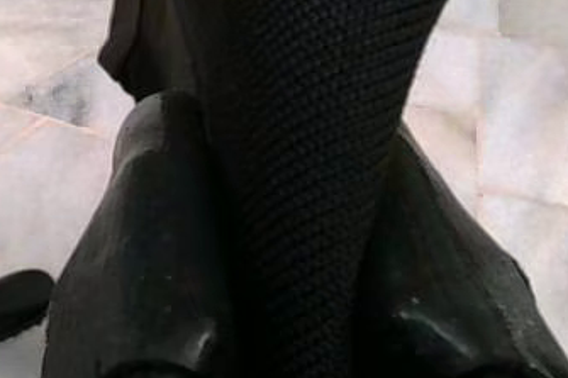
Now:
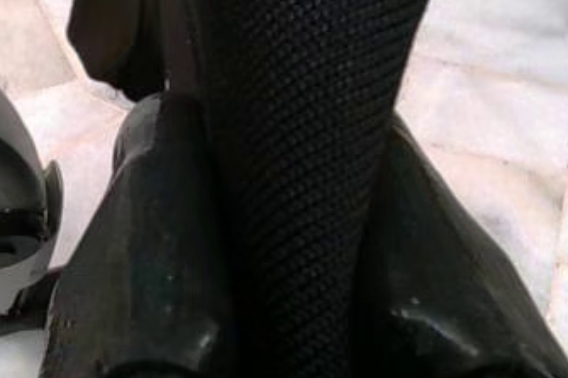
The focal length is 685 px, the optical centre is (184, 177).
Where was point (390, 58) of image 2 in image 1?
on the gripper
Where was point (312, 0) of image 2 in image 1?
on the gripper
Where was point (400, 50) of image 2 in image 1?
on the gripper
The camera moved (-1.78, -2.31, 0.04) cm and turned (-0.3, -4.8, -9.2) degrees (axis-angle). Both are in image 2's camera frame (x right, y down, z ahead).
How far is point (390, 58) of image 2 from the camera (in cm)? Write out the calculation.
In image 1: it moves with the camera, so can't triangulate
Depth ≈ 5.7 cm
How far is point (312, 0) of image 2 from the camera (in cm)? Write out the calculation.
In image 1: it moves with the camera, so can't triangulate
Depth ≈ 5.7 cm
